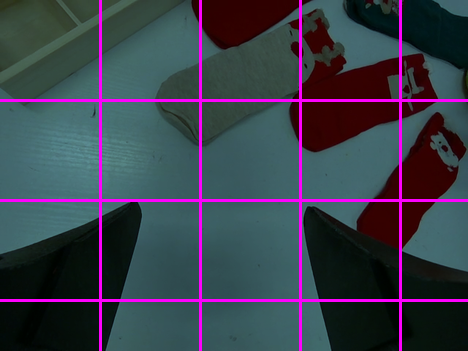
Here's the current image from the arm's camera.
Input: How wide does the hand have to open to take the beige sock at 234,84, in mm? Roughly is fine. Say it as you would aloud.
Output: seventy-eight millimetres
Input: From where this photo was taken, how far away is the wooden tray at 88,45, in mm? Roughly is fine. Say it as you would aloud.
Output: two hundred sixty millimetres
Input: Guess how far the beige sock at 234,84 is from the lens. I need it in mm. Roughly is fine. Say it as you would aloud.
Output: three hundred nineteen millimetres
